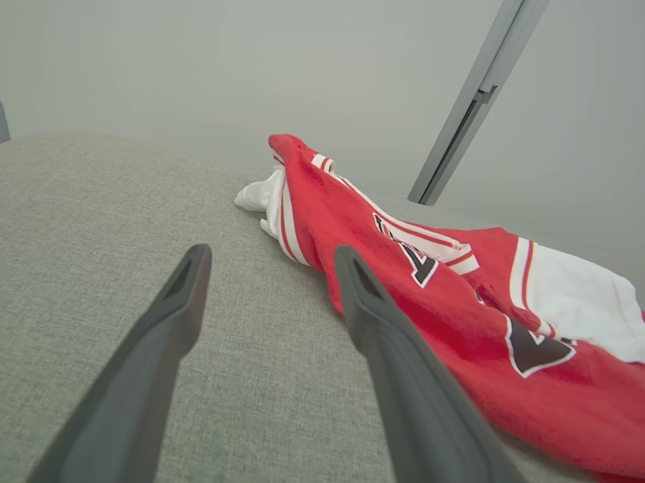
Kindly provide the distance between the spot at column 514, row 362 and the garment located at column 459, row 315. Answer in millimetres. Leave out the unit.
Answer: 45
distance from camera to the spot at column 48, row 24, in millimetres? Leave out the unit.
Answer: 554
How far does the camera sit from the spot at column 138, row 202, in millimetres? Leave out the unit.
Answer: 268
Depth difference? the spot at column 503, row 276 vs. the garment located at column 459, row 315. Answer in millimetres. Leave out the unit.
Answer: 80
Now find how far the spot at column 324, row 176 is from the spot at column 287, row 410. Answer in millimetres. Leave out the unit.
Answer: 167
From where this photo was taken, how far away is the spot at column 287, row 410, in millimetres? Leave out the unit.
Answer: 170
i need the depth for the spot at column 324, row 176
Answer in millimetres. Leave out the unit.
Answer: 261
